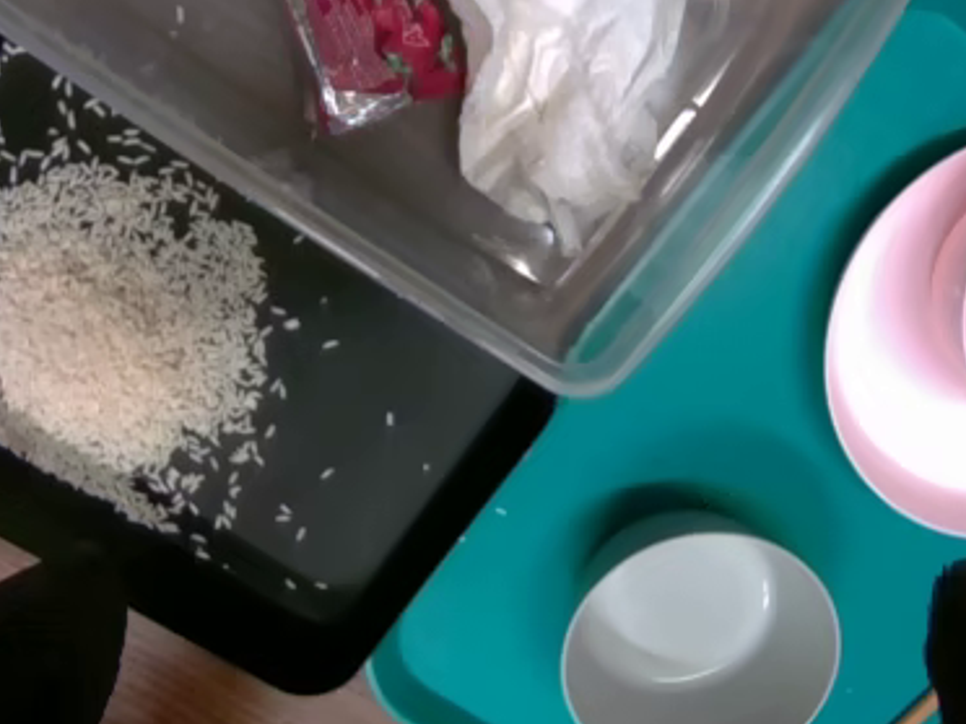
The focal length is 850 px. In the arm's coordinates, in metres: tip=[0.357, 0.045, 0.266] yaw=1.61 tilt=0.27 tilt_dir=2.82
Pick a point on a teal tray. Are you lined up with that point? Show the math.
Teal tray: at (710, 429)
Going straight down, the gripper lands at: (466, 243)
Offset right in the image ~ 0.112 m
Offset up in the image ~ -0.086 m
Image right, in the arm's axes = (cos(yaw), sin(yaw)) = (cos(1.61), sin(1.61)) = (-0.039, 0.999)
Image up, in the arm's axes = (-sin(yaw), cos(yaw)) = (-0.999, -0.039)
Move = offset right * image right + offset up * image up = 0.112 * (-0.039, 0.999) + (-0.086) * (-0.999, -0.039) = (0.082, 0.115) m
New position = tip + move = (0.357, 0.045) + (0.082, 0.115) = (0.439, 0.160) m
Distance to move = sqrt(0.082**2 + 0.115**2) = 0.141 m
Lined up (within 0.02 m)? 0.141 >= 0.02, so no
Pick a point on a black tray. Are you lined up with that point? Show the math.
Black tray: at (299, 639)
Going straight down, the gripper lands at: (466, 243)
Offset right in the image ~ -0.077 m
Offset up in the image ~ -0.183 m
Image right, in the arm's axes = (cos(yaw), sin(yaw)) = (cos(1.61), sin(1.61)) = (-0.039, 0.999)
Image up, in the arm's axes = (-sin(yaw), cos(yaw)) = (-0.999, -0.039)
Move = offset right * image right + offset up * image up = -0.077 * (-0.039, 0.999) + (-0.183) * (-0.999, -0.039) = (0.186, -0.070) m
New position = tip + move = (0.357, 0.045) + (0.186, -0.070) = (0.543, -0.025) m
Distance to move = sqrt(0.186**2 + (-0.070)**2) = 0.199 m
Lined up (within 0.02 m)? 0.199 >= 0.02, so no
